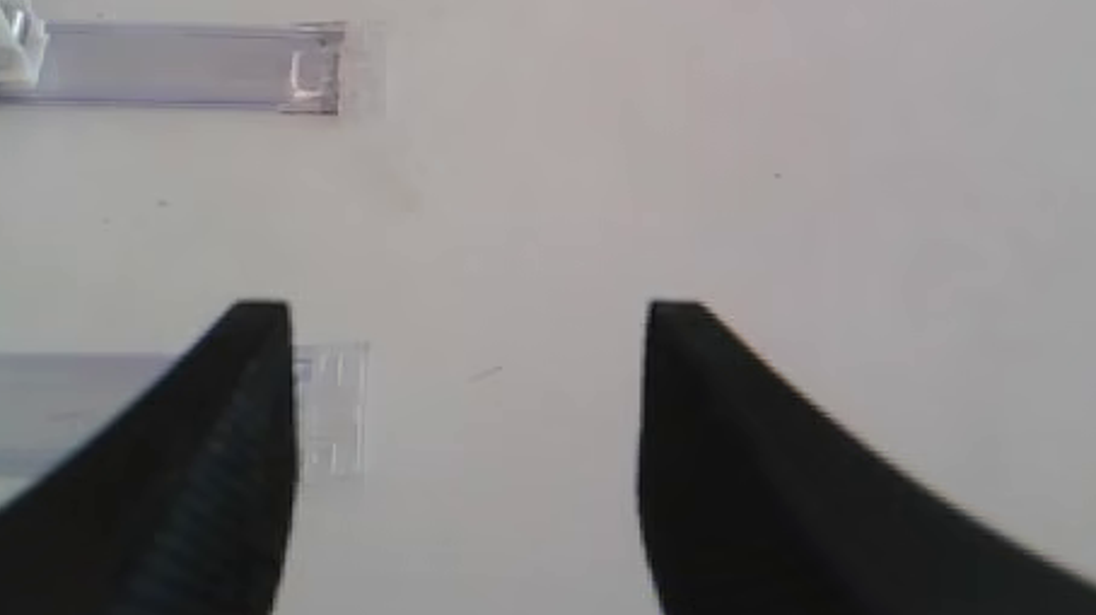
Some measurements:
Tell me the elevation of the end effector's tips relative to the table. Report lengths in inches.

7.9 inches.

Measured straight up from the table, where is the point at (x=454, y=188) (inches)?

0.0 inches.

